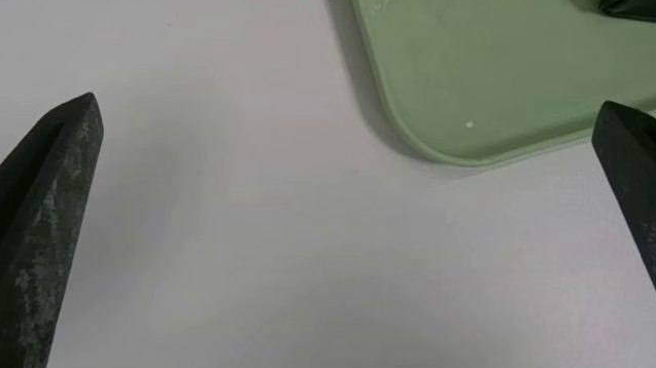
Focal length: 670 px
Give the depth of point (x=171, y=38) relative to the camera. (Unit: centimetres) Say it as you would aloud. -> twenty-five centimetres
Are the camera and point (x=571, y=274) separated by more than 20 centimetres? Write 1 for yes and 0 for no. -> 1
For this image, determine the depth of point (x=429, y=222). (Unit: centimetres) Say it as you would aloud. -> twenty-seven centimetres
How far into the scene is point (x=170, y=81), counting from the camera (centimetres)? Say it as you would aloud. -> twenty-five centimetres
